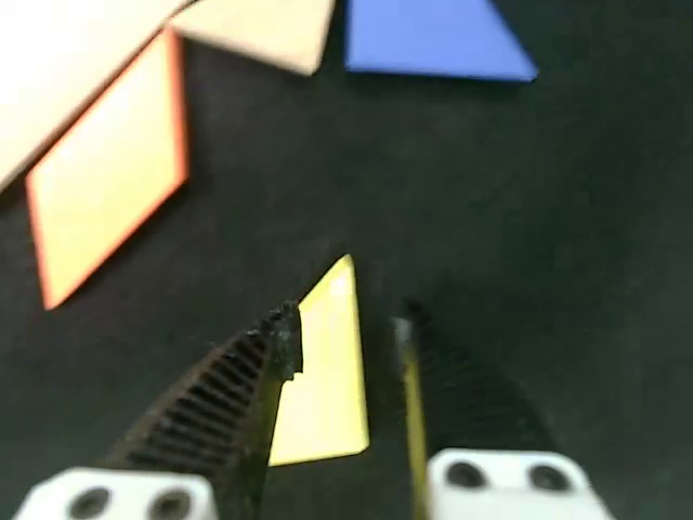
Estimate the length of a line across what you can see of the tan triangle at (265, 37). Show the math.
Real span ~ 3.3 cm
Opposite edges: (187, 37), (326, 37)
Span in pixels = 326 - 187 = 139 px
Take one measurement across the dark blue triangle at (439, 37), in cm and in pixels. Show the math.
Real span ~ 4.7 cm
Opposite edges: (345, 31), (518, 42)
Span in pixels = sqrt((518 - 345)**2 + (42 - 31)**2) = 173 px
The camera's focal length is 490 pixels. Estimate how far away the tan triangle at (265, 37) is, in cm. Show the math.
Depth = focal length * real span / span in pixels = 490 * 3.3 / 139 = 11.6 cm
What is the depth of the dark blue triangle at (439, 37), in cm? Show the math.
Depth = focal length * real span / span in pixels = 490 * 4.7 / 173 = 13.3 cm
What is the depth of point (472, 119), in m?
0.142
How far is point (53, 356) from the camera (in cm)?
14.2
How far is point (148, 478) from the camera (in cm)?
7.6
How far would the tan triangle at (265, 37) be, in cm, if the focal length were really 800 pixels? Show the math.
Depth = focal length * real span / span in pixels = 800 * 3.3 / 139 = 19.0 cm
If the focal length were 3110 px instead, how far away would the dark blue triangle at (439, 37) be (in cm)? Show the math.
Depth = focal length * real span / span in pixels = 3110 * 4.7 / 173 = 84.5 cm
